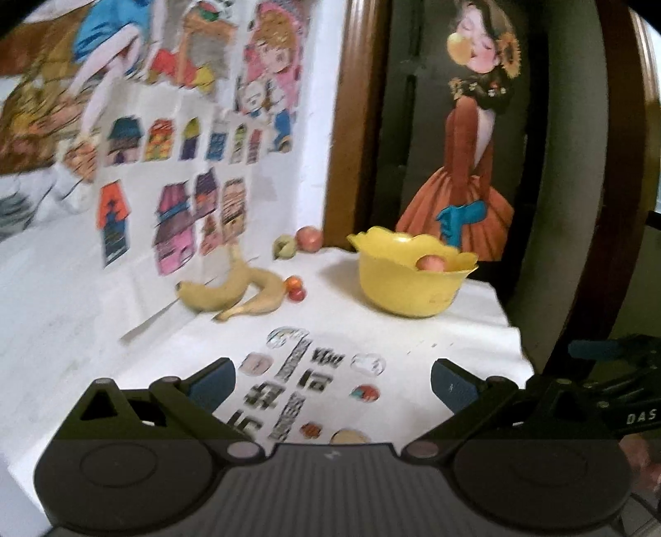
**Question:** What distance is the spot at pixel [455, 227] from the camera at in millimetres? Digits only.
**Answer:** 1072

**Question:** am i right that the spot at pixel [140, 174] is further from camera than the spot at pixel [376, 154]
Write 1 for yes and 0 for no.
**Answer:** 0

**Question:** Could you estimate how far the spot at pixel [268, 359] is from the camera in millimetres? Digits only.
**Answer:** 343

